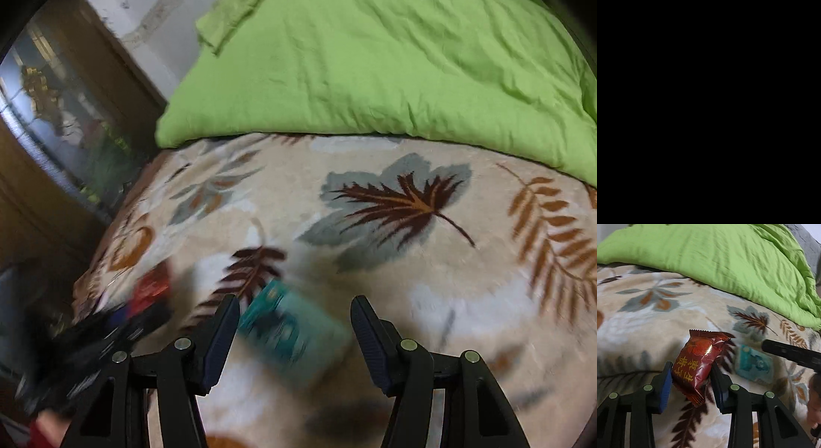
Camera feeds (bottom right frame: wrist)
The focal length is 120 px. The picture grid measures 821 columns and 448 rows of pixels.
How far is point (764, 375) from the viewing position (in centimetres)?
18.2

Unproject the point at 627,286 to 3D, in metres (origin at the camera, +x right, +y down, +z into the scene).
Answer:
(-0.189, -0.119, 0.217)

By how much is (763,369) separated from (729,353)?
6.7 centimetres

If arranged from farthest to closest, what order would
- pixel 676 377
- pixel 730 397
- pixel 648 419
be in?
pixel 676 377 → pixel 730 397 → pixel 648 419

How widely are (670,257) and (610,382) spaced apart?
33.2 centimetres

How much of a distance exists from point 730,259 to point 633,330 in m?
0.332

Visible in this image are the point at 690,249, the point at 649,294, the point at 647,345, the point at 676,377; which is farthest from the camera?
the point at 690,249

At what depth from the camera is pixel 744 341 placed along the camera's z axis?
0.778 feet

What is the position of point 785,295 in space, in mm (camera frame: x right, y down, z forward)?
(330, -165, 408)

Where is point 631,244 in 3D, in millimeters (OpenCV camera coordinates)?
(-222, -283, 223)

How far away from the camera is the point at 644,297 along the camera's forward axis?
0.704 feet

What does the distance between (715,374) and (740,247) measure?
0.430 meters

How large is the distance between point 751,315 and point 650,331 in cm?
25.9

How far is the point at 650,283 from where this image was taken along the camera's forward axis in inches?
9.68

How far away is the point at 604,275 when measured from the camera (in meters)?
0.218

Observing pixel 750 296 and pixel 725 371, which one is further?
pixel 750 296

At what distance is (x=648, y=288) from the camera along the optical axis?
0.232 m

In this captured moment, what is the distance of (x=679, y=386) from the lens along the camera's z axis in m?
0.100

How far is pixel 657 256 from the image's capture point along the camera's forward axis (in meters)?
0.262

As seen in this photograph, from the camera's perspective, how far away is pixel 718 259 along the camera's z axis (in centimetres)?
30.4

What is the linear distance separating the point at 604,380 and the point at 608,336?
0.073 metres

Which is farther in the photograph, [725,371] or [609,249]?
[609,249]

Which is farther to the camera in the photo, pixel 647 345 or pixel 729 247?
pixel 729 247
